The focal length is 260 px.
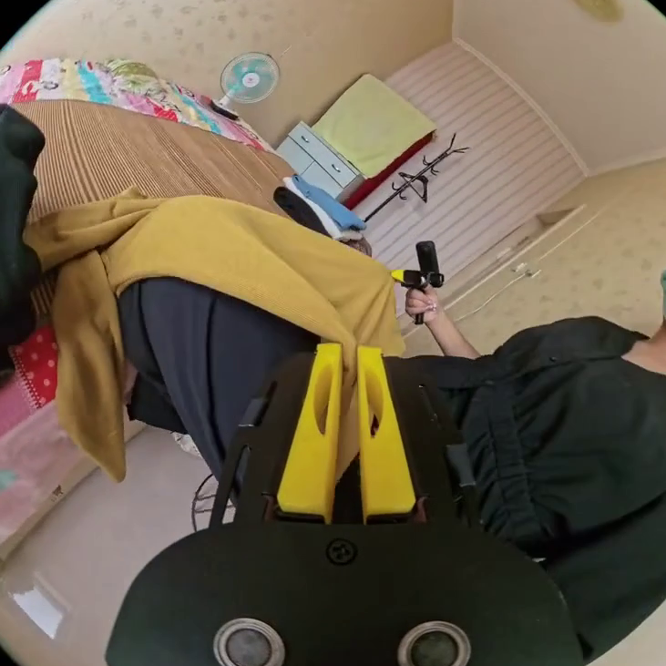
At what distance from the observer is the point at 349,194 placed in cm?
305.0

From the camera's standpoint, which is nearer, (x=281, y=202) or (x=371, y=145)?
(x=281, y=202)

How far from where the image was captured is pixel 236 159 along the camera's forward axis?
105.6cm

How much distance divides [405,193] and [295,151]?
4.950 ft

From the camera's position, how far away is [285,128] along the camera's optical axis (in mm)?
2555

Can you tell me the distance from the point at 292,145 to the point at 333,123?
573 mm

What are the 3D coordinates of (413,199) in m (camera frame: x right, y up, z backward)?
(1.036, 1.794, -3.080)

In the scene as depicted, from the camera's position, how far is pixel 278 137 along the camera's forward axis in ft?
8.57

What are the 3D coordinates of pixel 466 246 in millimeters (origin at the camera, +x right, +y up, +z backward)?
(1807, 1216, -3116)

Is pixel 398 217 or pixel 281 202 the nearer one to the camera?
pixel 281 202

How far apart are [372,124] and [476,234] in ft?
6.43

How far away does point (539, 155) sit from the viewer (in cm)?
219.5

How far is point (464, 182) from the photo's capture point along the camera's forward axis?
2.76 m

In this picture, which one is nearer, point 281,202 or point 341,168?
point 281,202

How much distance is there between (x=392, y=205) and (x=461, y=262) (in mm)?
1242

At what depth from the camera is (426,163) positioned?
2.76 m

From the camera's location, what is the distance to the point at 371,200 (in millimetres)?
3247

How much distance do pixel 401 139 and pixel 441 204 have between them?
0.99 metres

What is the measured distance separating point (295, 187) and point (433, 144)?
276.3 cm

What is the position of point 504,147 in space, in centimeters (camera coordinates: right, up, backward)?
(213.0, 246.7, -235.1)

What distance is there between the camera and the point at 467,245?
3.11m
